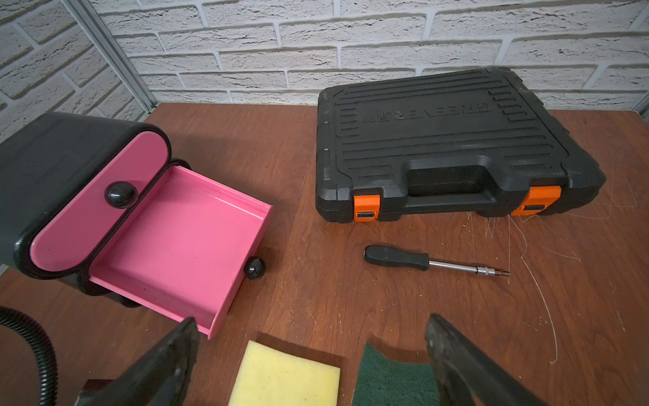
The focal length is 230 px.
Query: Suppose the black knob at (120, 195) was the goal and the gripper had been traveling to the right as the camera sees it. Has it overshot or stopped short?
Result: overshot
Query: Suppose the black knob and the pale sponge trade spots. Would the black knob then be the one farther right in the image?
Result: yes
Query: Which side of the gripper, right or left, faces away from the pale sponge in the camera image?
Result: right
